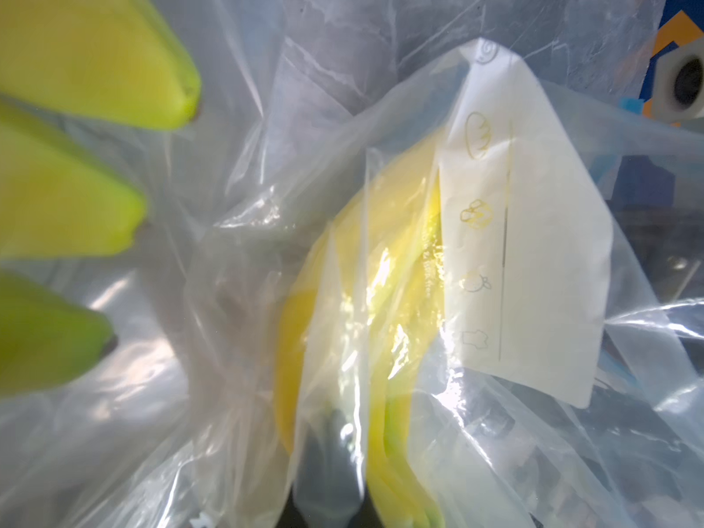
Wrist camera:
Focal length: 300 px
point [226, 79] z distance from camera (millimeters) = 95
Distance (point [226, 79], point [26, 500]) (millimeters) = 157
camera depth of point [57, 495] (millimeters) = 105
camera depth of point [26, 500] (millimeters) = 99
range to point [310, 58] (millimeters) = 110
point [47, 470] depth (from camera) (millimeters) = 100
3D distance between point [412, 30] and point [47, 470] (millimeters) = 220
